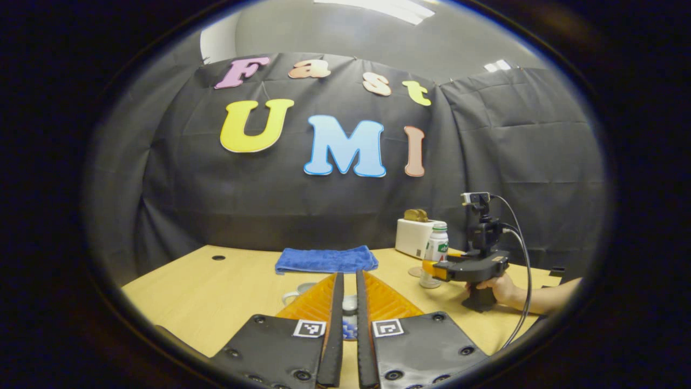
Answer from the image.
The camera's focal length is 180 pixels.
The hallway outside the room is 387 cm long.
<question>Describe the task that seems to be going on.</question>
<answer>Two grippers, one of them hand-held, seem to be being used to handle items on a table.</answer>
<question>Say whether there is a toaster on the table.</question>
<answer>Yes, there is a white toaster on the table.</answer>
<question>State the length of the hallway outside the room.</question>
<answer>387 cm</answer>
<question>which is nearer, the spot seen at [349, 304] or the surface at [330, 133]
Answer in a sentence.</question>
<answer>Of the spot seen at [349, 304] and the surface at [330, 133], the camera is closer to the spot seen at [349, 304].</answer>
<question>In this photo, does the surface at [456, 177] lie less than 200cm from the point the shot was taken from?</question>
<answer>Yes.</answer>
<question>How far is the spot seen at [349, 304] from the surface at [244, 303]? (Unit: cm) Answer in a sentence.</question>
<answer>The direct distance between the spot seen at [349, 304] and the surface at [244, 303] works out to 39.8cm.</answer>
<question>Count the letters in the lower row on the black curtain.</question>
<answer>There are three letters in the lower row.</answer>
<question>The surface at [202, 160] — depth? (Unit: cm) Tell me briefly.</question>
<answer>From the lens, the surface at [202, 160] is about 60.1cm away.</answer>
